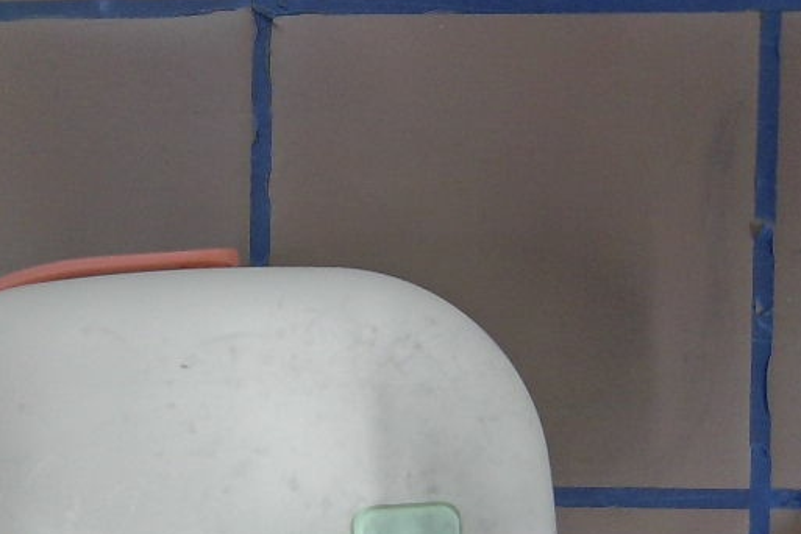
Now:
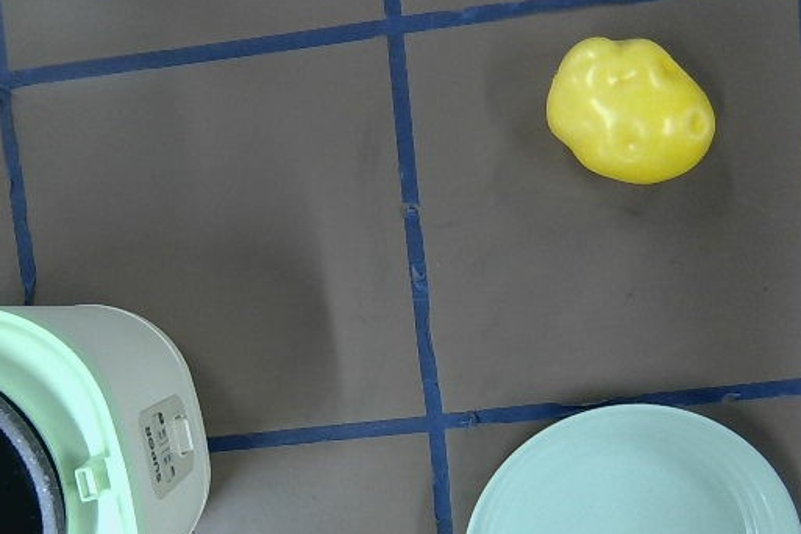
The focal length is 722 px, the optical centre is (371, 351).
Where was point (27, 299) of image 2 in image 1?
hidden
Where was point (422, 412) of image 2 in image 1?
[744, 485]
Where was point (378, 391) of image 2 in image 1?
[693, 450]
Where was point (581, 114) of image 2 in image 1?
out of view
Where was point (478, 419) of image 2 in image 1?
out of view
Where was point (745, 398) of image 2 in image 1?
out of view
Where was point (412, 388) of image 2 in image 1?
[737, 451]
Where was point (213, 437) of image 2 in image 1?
hidden
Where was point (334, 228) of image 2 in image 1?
[664, 239]
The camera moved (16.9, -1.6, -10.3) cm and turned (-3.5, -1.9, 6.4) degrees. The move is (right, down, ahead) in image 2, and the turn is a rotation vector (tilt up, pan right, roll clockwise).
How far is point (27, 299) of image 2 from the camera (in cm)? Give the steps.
In image 1: hidden, so can't triangulate
Depth by eye ≈ 46.1 cm
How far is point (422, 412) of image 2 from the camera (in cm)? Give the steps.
In image 1: (744, 485)
Lens distortion: small
Corrected for the turn = (744, 485) rotated by (3.5, 1.9, -6.4) degrees = (782, 398)
Disparity in x = 782 − 422 = 360 px
Pixels from centre = 782 − 371 = 411 px
Depth = (focal length × move right − pixels from centre × move ahead) / disparity = (722 × 16.9 − 411 × (-10.3)) / 360 = (12201.8 − (-4233.3)) / 360 = 16435.1 / 360 = 45.7 cm
